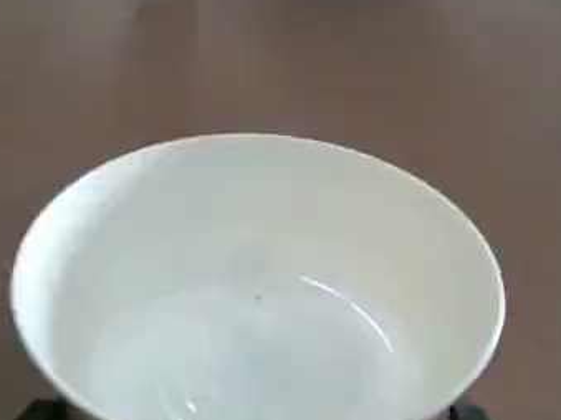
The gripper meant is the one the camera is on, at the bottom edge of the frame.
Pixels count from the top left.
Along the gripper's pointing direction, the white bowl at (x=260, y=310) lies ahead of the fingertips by 3.8 cm.
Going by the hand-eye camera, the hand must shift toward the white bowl up.
